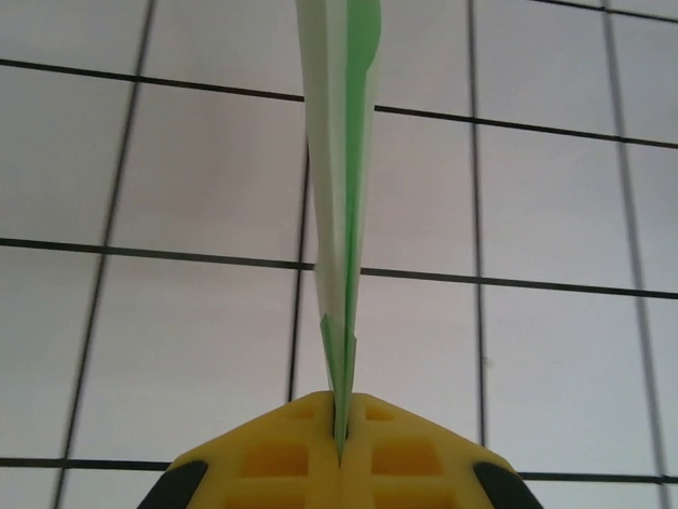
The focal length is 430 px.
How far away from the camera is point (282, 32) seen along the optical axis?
25.9 cm

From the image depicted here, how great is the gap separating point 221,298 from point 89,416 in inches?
3.17

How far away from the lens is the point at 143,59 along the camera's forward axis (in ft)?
0.80

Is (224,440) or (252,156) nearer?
(224,440)

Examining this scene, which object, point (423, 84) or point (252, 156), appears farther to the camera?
point (423, 84)

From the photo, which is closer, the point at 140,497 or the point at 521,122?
the point at 140,497

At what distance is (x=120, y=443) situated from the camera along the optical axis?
7.66 inches

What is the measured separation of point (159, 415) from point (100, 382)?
0.105 ft

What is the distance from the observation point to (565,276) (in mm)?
246

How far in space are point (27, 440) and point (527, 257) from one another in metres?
0.27

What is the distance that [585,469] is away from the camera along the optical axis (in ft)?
0.73

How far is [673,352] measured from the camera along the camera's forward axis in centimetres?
24.4

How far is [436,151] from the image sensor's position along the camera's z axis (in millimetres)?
254

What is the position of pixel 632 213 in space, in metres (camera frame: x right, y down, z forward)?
(0.181, -0.025, 0.263)

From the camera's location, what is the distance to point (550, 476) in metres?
0.22

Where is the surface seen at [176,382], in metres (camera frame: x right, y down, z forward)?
(-0.079, 0.062, 0.204)

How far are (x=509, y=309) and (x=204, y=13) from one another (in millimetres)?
249

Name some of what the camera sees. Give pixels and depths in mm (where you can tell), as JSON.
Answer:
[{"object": "bench", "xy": [187, 333], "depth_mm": 210}, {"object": "paper plane", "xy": [342, 159]}]
